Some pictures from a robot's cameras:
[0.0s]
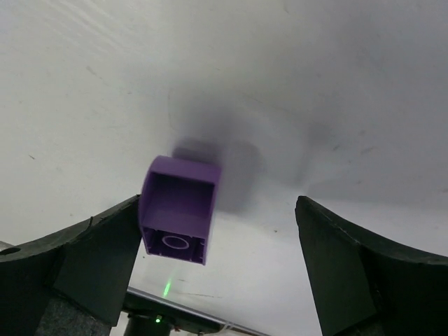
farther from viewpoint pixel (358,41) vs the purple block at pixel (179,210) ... the purple block at pixel (179,210)
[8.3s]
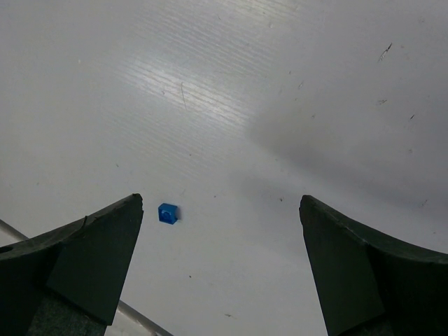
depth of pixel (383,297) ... 7 cm
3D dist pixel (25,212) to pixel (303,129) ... 38 cm
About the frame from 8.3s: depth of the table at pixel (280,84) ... 19 cm
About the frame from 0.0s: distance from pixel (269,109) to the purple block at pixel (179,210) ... 6 cm
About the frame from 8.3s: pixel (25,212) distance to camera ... 36 cm
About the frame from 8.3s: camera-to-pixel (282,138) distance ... 20 cm
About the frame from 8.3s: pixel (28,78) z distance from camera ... 27 cm
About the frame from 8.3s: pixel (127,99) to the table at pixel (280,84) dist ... 13 cm
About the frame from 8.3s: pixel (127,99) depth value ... 24 cm
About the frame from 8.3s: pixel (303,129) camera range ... 19 cm
